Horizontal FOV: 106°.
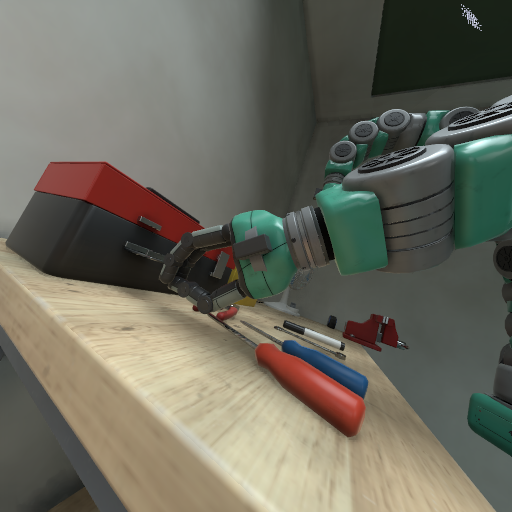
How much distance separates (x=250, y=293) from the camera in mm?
187

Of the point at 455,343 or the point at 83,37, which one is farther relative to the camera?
the point at 455,343

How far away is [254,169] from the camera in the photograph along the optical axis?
1032 mm

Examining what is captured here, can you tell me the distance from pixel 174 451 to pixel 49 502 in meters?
0.920

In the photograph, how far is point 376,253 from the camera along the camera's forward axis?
0.492ft

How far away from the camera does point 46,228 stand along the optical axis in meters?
0.241

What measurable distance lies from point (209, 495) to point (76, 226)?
10.88 inches

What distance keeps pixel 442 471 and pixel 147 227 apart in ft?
1.212

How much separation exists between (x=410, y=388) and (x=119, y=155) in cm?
157.2

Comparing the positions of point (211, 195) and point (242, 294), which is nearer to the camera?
point (242, 294)

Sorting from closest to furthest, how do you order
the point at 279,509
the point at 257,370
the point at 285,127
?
1. the point at 279,509
2. the point at 257,370
3. the point at 285,127

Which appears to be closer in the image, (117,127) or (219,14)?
(117,127)

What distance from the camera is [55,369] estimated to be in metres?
0.116

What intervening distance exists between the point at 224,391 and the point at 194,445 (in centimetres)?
4.0

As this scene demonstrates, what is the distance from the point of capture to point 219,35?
2.171ft

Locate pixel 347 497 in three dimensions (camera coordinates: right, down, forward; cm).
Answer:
(3.4, 9.0, 7.2)

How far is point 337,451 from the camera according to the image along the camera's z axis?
0.311 ft

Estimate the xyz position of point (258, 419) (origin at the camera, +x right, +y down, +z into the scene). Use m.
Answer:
(0.001, 0.084, 0.098)

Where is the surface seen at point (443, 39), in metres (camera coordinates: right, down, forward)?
(1.025, -1.184, 1.048)

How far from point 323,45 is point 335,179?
1341 millimetres

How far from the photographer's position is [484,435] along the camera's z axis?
1.211 ft

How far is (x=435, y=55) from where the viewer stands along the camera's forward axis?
3.654 ft

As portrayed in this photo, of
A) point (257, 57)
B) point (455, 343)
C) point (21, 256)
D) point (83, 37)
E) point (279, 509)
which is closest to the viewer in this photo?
point (279, 509)
